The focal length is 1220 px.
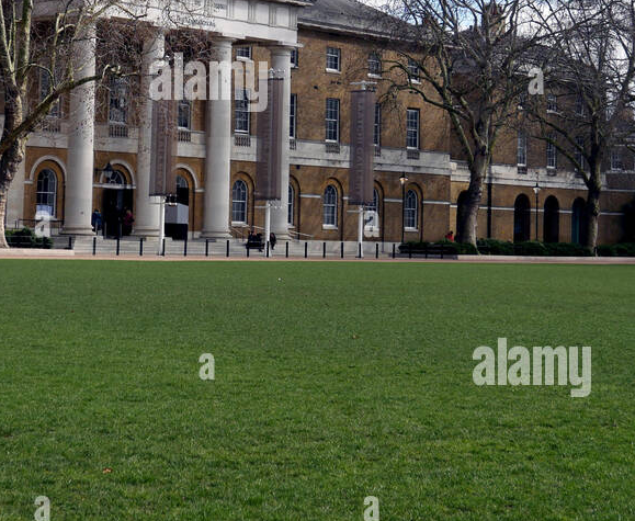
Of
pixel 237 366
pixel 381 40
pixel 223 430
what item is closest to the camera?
pixel 223 430

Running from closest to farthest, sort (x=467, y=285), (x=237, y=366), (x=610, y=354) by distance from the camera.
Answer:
(x=237, y=366)
(x=610, y=354)
(x=467, y=285)

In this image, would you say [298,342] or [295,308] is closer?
[298,342]

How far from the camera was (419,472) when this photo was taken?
9.46 metres

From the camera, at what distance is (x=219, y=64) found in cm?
6364

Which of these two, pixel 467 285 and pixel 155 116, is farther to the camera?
pixel 155 116

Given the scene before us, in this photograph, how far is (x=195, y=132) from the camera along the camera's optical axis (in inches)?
2689

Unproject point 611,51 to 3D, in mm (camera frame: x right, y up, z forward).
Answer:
(15328, 10984, 64827)

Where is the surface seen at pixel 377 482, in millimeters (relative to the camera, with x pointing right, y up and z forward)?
(422, -1580, 9098)

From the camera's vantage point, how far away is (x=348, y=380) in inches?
550

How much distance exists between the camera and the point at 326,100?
74.9 m

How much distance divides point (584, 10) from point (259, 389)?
174ft

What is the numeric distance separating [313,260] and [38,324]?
110 ft

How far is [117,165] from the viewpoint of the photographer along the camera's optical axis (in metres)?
65.5

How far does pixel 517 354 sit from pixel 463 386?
274cm

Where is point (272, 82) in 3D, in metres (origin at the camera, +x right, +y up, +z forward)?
(-2.41, 9.60, 65.84)

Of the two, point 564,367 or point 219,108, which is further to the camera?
point 219,108

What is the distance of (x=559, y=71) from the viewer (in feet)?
212

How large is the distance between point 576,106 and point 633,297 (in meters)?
42.4

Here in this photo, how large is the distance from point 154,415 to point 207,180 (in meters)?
54.8

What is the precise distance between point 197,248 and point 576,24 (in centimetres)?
2187

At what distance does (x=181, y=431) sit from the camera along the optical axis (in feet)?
34.5

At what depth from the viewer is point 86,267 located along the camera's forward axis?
38732mm
